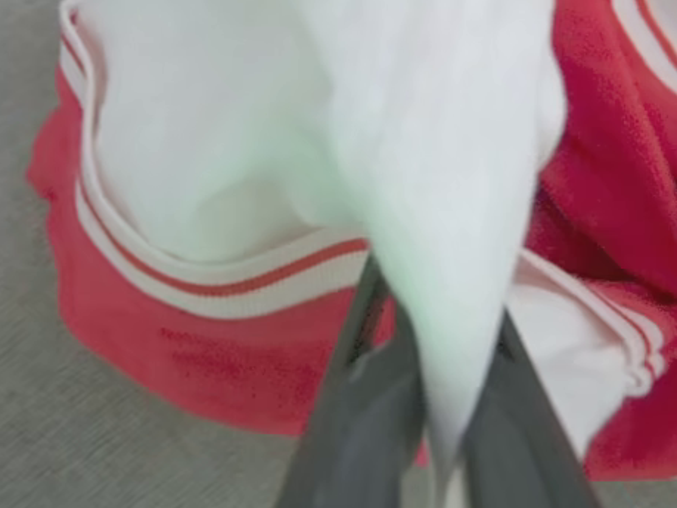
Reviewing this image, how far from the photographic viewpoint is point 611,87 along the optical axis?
0.158 meters

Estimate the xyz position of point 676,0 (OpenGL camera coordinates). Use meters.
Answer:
(0.089, 0.067, -0.177)

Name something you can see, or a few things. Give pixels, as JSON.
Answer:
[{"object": "white sleeve", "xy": [329, 2]}]

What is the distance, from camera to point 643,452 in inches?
7.22

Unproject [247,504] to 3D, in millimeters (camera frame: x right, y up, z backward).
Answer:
(-23, -64, -204)

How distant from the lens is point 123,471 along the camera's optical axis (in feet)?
0.674

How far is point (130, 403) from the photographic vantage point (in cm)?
20.9

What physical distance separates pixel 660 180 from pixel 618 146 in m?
0.012

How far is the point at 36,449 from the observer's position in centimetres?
20.6

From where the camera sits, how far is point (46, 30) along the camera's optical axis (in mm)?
238

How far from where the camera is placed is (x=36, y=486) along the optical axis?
0.205 m

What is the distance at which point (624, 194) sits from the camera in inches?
6.59
